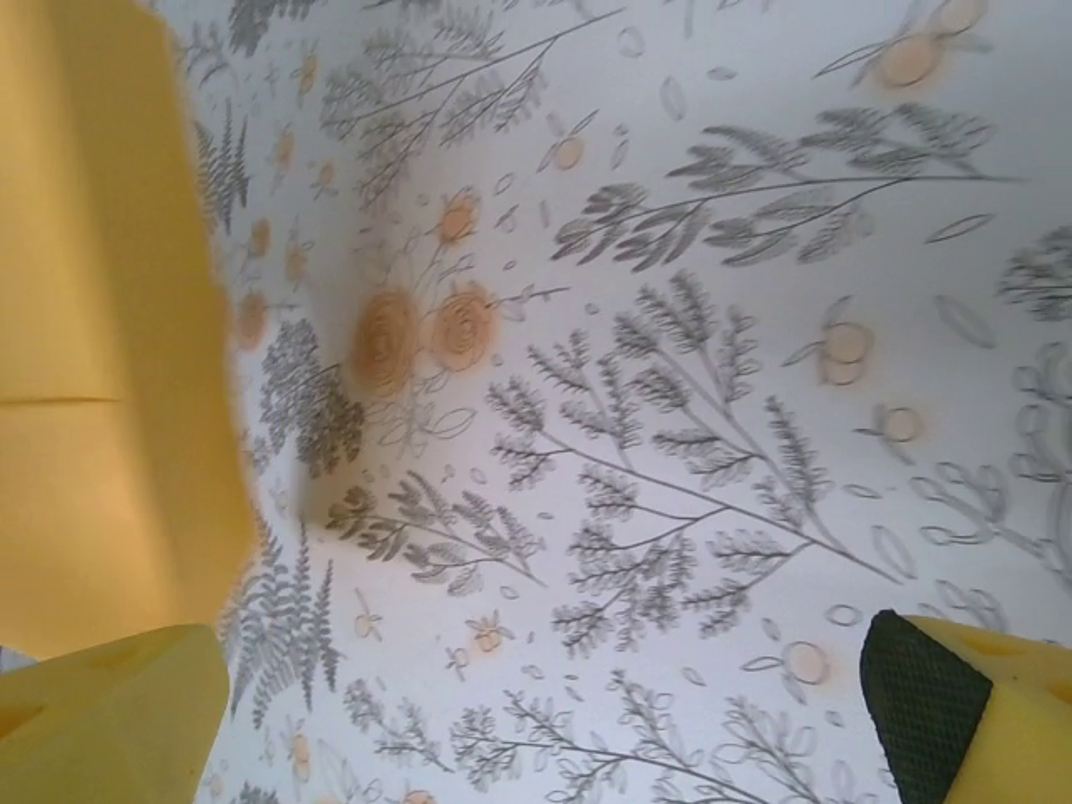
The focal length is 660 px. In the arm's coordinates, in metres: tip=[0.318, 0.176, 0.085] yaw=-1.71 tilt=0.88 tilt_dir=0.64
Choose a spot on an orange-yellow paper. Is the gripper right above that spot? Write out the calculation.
Orange-yellow paper: pixel (124, 506)
Going straight down, the gripper lands at: (754, 589)
Error right in the picture ≈ -0.116 m
Error up in the picture ≈ 0.020 m
Picture right, in the arm's axes = (cos(yaw), sin(yaw)) = (cos(-1.71), sin(-1.71)) = (-0.139, -0.990)
Picture up, in the arm's axes = (-sin(yaw), cos(yaw)) = (0.990, -0.139)
Move = error right · picture right + error up · picture up = -0.116 · (-0.139, -0.990) + 0.020 · (0.990, -0.139) = (0.036, 0.112) m
Goal = tip + move = (0.318, 0.176) + (0.036, 0.112) = (0.354, 0.288) m
Distance to move = √(0.036² + 0.112²) = 0.118 m
Lined up (within 0.02 m)? 0.118 ≥ 0.02, so no
